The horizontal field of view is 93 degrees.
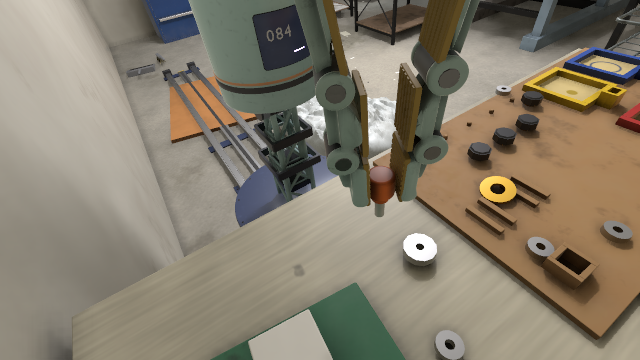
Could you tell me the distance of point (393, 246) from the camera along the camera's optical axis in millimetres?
355

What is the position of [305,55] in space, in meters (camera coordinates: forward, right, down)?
(0.726, -0.034, -0.296)

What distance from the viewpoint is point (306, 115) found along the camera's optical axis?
1749mm

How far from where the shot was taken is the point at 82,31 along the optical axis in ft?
6.268

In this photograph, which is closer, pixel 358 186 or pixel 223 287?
pixel 358 186

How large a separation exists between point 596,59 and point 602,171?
357 mm

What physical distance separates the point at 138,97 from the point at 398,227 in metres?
2.823

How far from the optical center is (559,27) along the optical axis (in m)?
2.467

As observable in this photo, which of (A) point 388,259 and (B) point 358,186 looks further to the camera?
(A) point 388,259

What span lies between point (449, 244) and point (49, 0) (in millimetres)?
1859

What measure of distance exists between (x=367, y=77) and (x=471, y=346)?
234.1 cm

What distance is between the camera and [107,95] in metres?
1.567

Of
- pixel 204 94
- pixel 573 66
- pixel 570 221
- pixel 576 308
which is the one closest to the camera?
pixel 576 308

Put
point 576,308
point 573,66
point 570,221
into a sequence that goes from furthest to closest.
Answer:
point 573,66
point 570,221
point 576,308

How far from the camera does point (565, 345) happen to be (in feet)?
0.872

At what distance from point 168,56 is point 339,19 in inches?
75.51

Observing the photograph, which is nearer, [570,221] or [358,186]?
[358,186]

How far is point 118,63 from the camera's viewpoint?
320.4 cm

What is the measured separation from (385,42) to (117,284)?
2.928m

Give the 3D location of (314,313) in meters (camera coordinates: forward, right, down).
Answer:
(0.294, -0.005, 0.129)

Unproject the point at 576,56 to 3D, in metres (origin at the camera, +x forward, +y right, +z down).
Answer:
(0.597, 0.502, -0.242)

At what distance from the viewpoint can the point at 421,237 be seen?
0.342 metres

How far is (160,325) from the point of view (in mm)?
316
